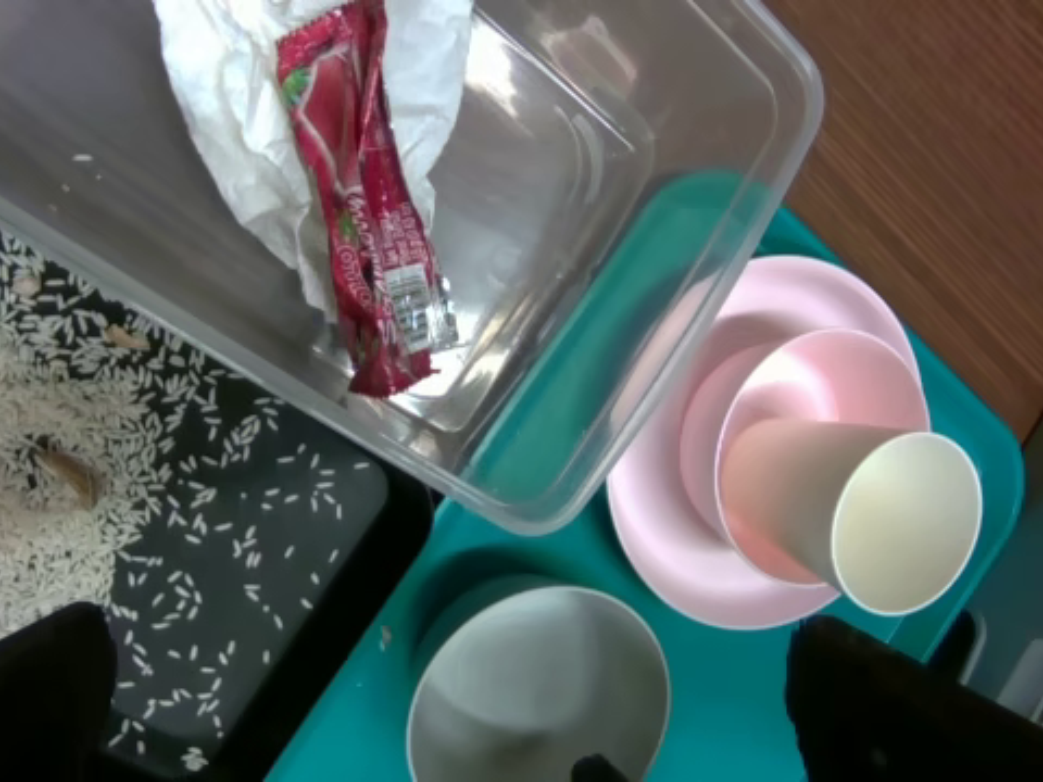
<question>Is the cup @ (859, 496) more than 0.04 m wide, edge to edge? Return a boolean.</question>
<answer>True</answer>
<question>The tray @ (729, 741) vs the red sauce packet, which is nearer the lens? Tell me briefly.</question>
<answer>Should be the red sauce packet.</answer>
